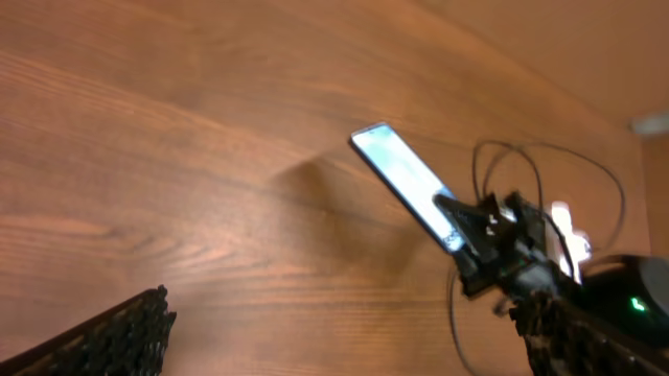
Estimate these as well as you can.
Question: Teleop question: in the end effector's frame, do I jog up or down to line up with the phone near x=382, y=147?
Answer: down

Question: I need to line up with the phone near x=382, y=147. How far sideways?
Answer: right by 5.1 cm

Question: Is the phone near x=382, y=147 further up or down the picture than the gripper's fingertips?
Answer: up

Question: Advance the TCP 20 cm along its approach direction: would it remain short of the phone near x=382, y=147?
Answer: yep

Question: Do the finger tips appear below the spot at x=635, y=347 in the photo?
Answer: nope

